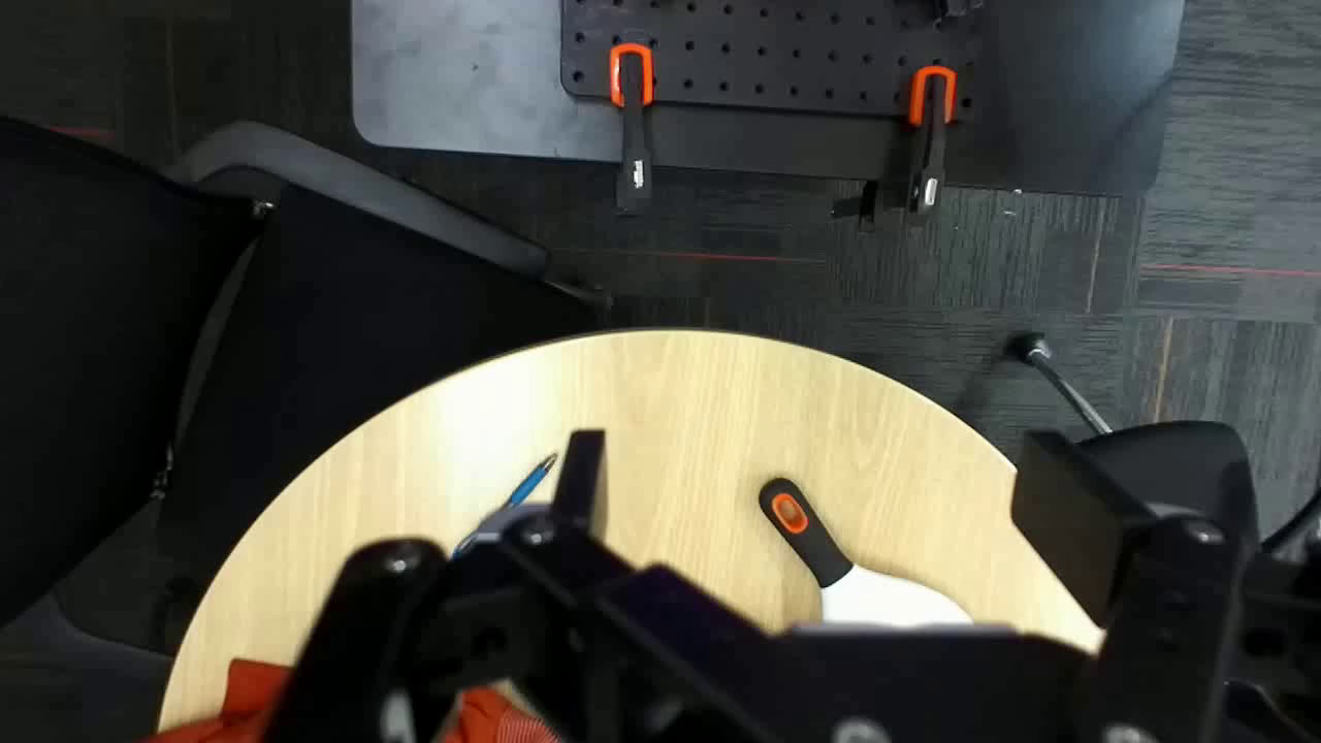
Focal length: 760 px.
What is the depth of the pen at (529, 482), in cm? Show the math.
Actual size ~ 6.1 cm
Edges: (509, 507), (554, 453)
Apparent size = sqrt((554 - 509)**2 + (507 - 453)**2) = 70 px
Depth = focal length * actual size / apparent size = 760 * 6.1 / 70 = 66.2 cm
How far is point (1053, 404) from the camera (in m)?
1.550
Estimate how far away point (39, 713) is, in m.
1.479
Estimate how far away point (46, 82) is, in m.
1.288
